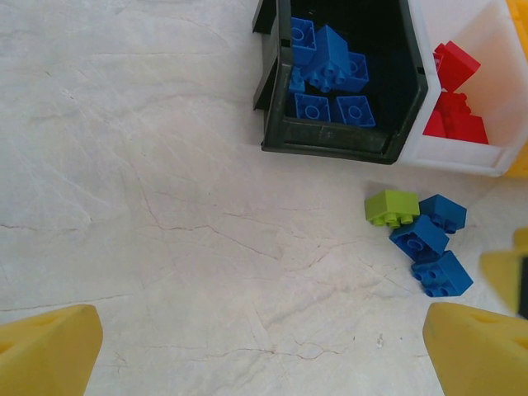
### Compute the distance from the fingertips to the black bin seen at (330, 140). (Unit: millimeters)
The black bin seen at (330, 140) sits 193 mm from the gripper's fingertips.

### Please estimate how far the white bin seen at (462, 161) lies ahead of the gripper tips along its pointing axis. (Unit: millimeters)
Ignoring sideways offset, the white bin seen at (462, 161) is ahead of the fingertips along the gripper's pointing direction by 206 mm.

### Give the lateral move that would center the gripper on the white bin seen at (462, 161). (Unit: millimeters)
With respect to the gripper tips, the lateral displacement of the white bin seen at (462, 161) is 182 mm right.

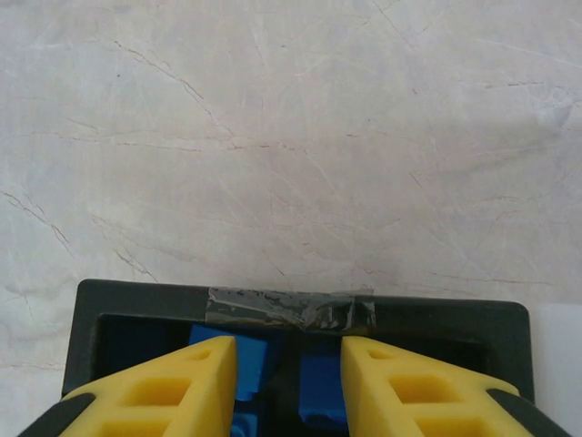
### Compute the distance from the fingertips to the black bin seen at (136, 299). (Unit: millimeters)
The black bin seen at (136, 299) sits 50 mm from the gripper's fingertips.

